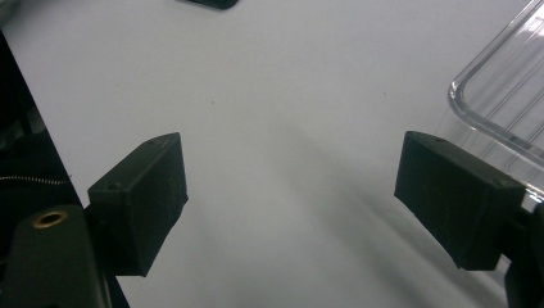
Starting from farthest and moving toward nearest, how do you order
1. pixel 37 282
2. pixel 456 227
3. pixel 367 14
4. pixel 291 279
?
1. pixel 367 14
2. pixel 291 279
3. pixel 456 227
4. pixel 37 282

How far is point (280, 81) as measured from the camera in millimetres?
187

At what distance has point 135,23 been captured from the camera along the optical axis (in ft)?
0.860

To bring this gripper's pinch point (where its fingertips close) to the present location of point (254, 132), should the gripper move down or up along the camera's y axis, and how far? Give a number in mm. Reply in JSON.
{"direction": "up", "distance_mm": 20}

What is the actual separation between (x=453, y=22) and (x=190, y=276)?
215 millimetres

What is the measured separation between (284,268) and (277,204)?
3.3cm

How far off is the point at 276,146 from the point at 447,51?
0.115 m

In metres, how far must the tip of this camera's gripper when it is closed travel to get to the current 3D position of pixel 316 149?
0.051

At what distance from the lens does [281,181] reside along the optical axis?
158 millimetres

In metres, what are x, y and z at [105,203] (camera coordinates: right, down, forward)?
(-0.040, 0.012, 0.067)

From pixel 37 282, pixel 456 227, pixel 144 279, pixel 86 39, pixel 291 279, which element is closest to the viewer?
pixel 37 282

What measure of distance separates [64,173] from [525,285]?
0.908ft

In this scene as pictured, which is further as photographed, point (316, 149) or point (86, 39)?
point (86, 39)

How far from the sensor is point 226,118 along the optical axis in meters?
0.186

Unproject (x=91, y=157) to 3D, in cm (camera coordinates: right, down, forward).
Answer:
(-13.4, 0.3, 20.6)

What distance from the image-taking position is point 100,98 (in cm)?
23.1

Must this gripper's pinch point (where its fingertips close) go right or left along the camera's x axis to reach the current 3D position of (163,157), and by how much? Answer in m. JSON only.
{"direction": "left", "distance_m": 0.042}

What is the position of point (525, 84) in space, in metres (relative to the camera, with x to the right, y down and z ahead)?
(0.130, -0.036, 0.142)

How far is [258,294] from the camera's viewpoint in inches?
5.38

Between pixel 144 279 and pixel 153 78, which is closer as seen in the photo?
pixel 144 279

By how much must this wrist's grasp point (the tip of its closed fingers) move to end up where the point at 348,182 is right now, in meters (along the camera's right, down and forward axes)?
(0.032, 0.009, 0.035)

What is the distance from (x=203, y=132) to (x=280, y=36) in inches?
3.56

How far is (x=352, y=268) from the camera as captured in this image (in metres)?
0.130

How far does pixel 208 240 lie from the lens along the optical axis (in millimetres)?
155

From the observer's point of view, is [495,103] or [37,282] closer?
[37,282]

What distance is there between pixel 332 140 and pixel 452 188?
3.42 inches

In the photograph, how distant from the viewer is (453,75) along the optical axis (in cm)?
15.6
